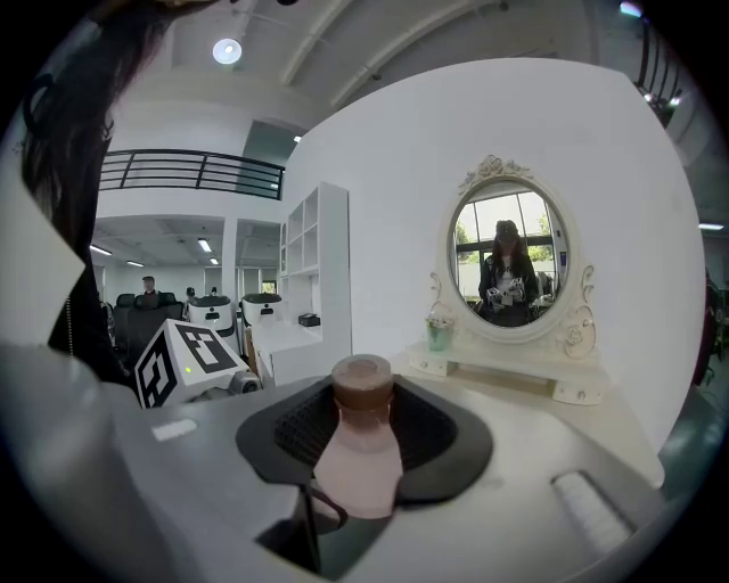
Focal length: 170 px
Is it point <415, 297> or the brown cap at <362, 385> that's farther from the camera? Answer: Point <415, 297>.
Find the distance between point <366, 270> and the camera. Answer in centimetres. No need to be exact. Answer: 113 centimetres.
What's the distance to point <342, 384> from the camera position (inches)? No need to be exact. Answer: 3 inches.
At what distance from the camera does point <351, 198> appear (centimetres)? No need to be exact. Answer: 124 centimetres.
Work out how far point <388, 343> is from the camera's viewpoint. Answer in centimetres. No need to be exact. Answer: 97 centimetres.
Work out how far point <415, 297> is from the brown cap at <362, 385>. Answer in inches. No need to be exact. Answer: 31 inches.
